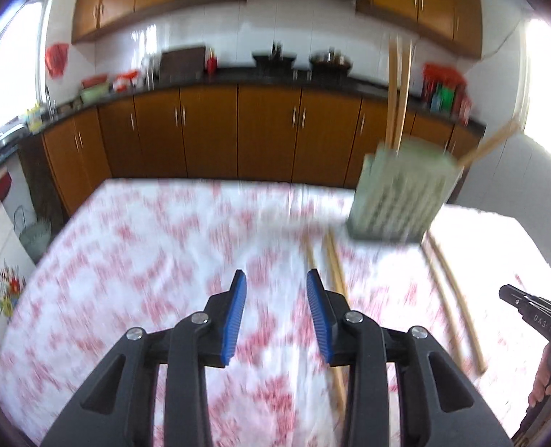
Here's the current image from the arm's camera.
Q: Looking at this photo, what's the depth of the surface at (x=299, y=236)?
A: 30.1 centimetres
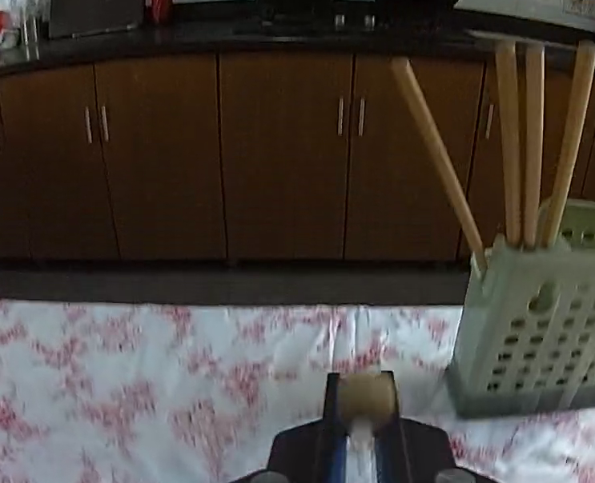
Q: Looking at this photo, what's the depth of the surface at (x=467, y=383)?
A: 30.6 centimetres
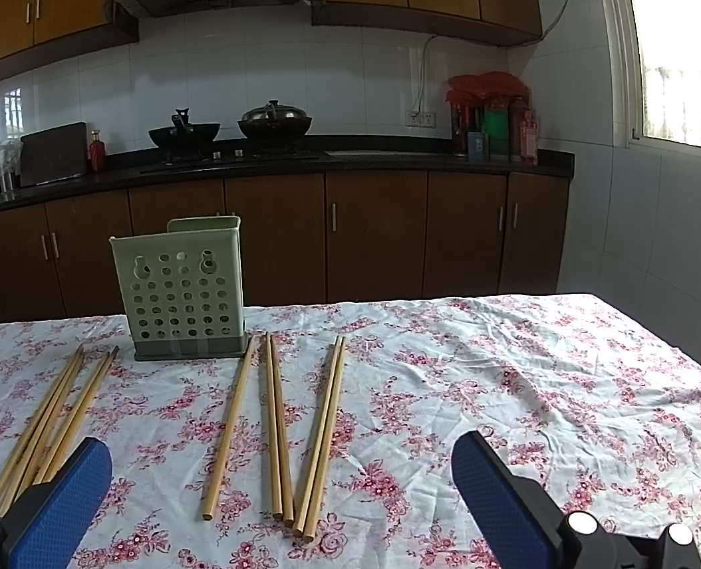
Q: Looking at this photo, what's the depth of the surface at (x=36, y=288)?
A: 139.0 centimetres
